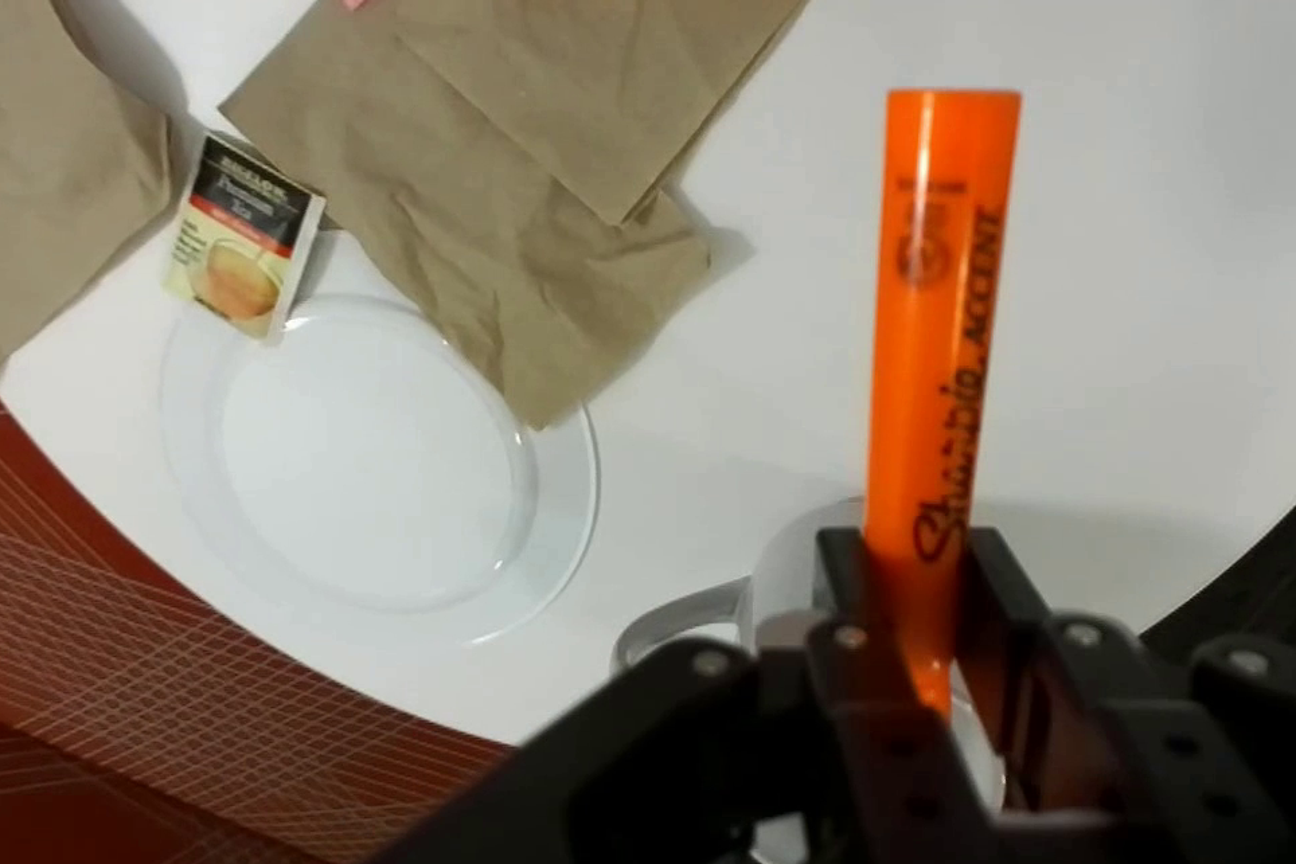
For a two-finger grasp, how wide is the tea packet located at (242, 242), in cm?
~5.2 cm
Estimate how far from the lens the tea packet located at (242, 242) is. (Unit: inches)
~14.3 in
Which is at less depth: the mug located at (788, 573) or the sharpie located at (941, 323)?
the sharpie
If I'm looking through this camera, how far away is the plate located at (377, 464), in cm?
~40.5 cm
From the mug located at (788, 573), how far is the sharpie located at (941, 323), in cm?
~21.5 cm
